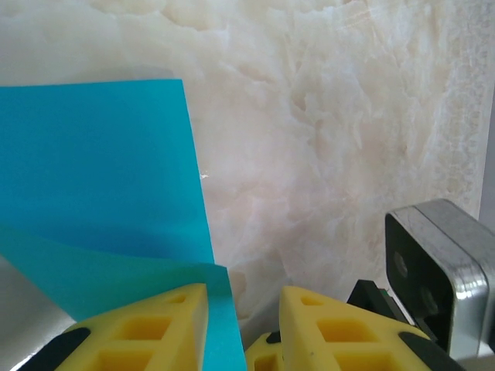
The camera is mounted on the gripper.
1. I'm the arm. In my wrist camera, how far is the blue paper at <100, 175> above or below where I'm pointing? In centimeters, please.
Approximately 3.4 cm up.
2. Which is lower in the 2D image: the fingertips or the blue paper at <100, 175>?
In the 2D image, the fingertips appear lower than the blue paper at <100, 175>.
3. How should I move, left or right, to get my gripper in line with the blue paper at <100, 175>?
left
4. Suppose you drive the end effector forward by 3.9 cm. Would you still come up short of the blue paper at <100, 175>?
No
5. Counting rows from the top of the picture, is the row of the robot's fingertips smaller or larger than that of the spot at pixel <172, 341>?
The row number is smaller for the robot's fingertips.
